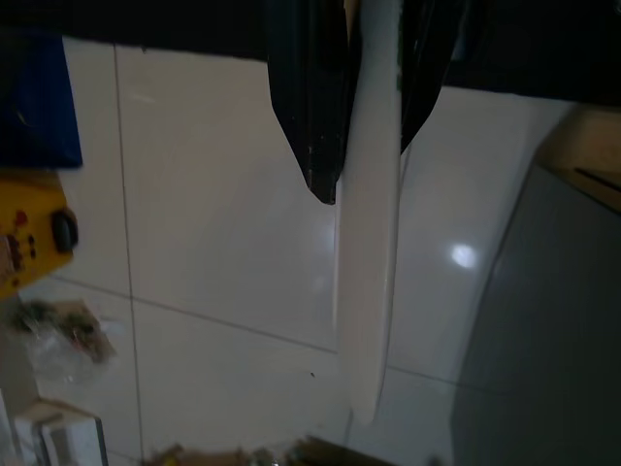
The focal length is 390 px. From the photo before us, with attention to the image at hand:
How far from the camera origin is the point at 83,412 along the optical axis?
870 mm

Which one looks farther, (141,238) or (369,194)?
(141,238)

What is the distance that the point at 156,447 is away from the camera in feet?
2.801

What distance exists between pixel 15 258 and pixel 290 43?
2.482 ft

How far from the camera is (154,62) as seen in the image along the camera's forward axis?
21.88 inches

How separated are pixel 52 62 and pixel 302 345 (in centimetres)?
61.1

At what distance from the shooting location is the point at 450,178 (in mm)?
513

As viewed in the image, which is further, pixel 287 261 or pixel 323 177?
pixel 287 261

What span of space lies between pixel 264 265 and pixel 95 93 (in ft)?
1.262

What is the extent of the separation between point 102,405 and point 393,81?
1006mm

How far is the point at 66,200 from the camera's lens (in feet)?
2.306

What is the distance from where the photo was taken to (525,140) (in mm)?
472

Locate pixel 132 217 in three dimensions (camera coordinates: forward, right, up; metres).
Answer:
(0.678, -0.316, 0.044)

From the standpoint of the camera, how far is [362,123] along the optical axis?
0.237ft

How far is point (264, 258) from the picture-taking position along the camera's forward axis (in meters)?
0.631

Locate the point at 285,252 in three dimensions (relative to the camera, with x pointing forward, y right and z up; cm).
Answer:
(61.8, -3.8, -1.7)

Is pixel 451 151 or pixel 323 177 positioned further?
pixel 451 151
